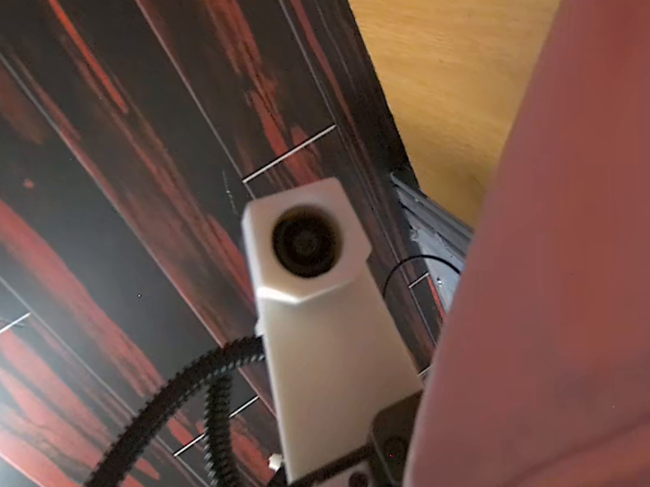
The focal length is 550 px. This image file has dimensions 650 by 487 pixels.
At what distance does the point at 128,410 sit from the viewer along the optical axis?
641 mm

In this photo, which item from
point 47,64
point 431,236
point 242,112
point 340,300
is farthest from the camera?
point 431,236

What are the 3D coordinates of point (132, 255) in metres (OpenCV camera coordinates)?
(-0.182, 0.012, 0.582)

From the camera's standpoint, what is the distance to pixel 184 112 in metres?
0.549

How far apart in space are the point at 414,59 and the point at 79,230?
0.346m

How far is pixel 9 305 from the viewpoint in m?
0.562

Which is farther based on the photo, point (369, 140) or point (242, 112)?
point (369, 140)

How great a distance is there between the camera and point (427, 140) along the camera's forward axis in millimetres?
477

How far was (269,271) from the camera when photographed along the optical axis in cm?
17.0

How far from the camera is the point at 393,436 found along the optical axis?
0.499 feet

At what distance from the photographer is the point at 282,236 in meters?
0.173

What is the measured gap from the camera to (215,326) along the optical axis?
640 millimetres

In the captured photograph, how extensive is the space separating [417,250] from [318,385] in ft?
1.764

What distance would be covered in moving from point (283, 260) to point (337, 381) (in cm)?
3.9

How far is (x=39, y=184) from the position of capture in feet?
1.748

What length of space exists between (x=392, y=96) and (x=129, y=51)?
23.1 cm

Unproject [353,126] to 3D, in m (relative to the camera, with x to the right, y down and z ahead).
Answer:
(0.037, -0.120, 0.609)

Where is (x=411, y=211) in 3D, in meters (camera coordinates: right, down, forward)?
(0.106, -0.034, 0.638)

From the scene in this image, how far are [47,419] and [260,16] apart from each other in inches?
17.16

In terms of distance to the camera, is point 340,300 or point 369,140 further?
point 369,140

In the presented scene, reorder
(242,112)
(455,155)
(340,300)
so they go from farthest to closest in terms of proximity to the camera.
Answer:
(242,112), (455,155), (340,300)

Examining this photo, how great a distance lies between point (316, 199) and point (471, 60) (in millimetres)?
211
